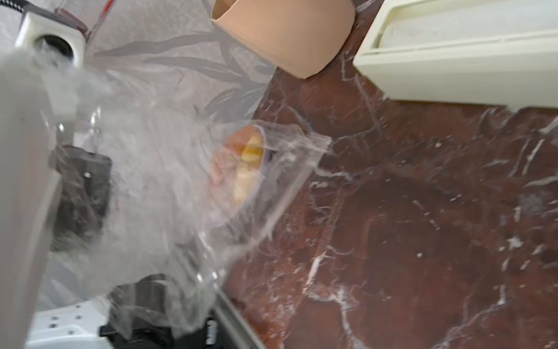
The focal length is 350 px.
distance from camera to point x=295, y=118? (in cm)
63.1 cm

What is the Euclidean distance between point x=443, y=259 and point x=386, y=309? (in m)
0.071 m

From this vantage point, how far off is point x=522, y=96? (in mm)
295 mm

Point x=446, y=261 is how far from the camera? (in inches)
12.0 in

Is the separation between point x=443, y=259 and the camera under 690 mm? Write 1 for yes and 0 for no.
1

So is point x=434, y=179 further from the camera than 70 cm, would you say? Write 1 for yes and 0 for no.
0

